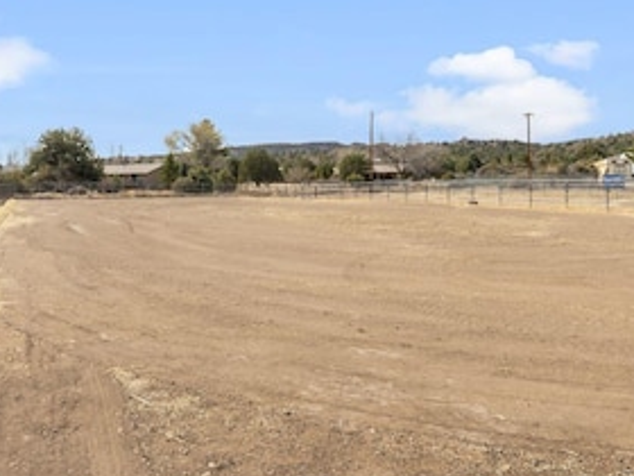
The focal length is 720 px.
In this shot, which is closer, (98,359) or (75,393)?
(75,393)

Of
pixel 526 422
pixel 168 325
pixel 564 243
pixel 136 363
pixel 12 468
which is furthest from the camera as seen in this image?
pixel 564 243

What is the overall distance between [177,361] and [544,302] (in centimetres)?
647

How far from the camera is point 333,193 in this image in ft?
227

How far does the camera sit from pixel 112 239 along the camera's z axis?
23140 mm

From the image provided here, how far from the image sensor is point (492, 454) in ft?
17.8

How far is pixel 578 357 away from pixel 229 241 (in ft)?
50.0

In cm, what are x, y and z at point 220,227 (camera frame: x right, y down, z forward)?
(-385, -42, 2841)

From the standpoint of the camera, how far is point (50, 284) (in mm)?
13322

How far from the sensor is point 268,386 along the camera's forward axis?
7.02 m

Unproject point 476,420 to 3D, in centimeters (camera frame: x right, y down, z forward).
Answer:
(130, 150, 616)

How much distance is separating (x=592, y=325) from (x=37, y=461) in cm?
752

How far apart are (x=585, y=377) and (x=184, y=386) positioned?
401 cm

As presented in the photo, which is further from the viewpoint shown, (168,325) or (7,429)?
(168,325)

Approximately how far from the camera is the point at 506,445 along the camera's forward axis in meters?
5.61

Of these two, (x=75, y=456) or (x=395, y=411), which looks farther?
(x=395, y=411)

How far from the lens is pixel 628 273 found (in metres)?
15.3

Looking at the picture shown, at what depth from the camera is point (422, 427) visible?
5.96 metres

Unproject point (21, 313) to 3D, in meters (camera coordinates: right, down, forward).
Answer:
(-4.33, 1.10, 10.41)

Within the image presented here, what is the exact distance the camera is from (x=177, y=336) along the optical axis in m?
9.13

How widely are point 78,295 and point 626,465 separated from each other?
9.27 m

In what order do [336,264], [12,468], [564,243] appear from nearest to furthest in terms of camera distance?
[12,468] < [336,264] < [564,243]

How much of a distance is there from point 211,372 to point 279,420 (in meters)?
1.63
